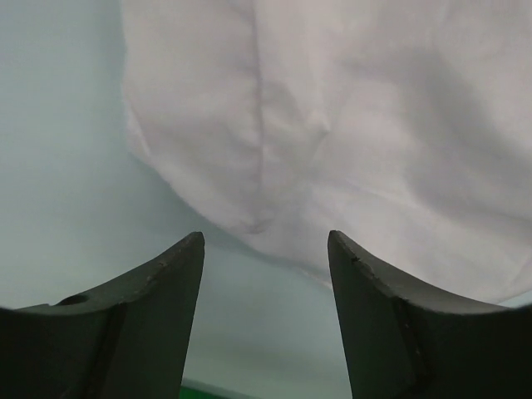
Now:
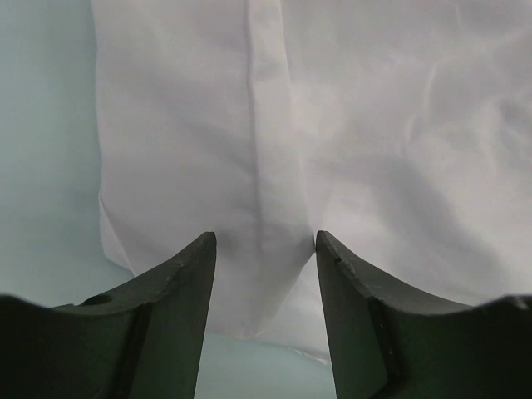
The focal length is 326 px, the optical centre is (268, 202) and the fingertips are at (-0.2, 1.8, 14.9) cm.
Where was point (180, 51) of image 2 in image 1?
out of view
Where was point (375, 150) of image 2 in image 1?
[400, 39]
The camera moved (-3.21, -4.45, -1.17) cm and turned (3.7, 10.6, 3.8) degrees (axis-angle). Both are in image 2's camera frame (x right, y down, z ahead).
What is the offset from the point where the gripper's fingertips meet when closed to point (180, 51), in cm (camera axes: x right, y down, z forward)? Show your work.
Same point in image 1: out of view, so can't triangulate
Depth by eye ~ 15.2 cm
Right of the camera = (x - centre x) * depth / focal length = (180 - 268) * 15.2 / 326 = -4.1 cm
Down from the camera = (y - centre y) * depth / focal length = (51 - 202) * 15.2 / 326 = -7.0 cm
From the fingertips = (right, down, depth) - fingertips = (-4.1, -7.0, 15.2) - (-0.2, 1.8, 14.9) = (-3.9, -8.8, 0.3) cm
Between the fingers? no
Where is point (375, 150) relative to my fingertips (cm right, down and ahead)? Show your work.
Same point in image 1: (400, 39)
Lens distortion: small
With the camera's turn undone = (400, 39) rotated by (-3.7, -10.6, -3.8) degrees = (322, 66)
Disparity in y = 66 - 150 = -84 px
Pixels from centre = 66 - 202 = -136 px
Depth = (focal length * move down - pixels from centre * move ahead) / disparity = (326 * (-4.45) - (-136) * (-1.17)) / (-84) = (-1450.7 - 159.12) / (-84) = -1609.82 / (-84) = 19.2 cm
Right of the camera = (x - centre x) * depth / focal length = (375 - 268) * 19.2 / 326 = 6.3 cm
Down from the camera = (y - centre y) * depth / focal length = (150 - 202) * 19.2 / 326 = -3.1 cm
From the fingertips = (right, down, depth) - fingertips = (6.3, -3.1, 19.2) - (-0.2, 1.8, 14.9) = (6.5, -4.9, 4.3) cm
Between the fingers? no
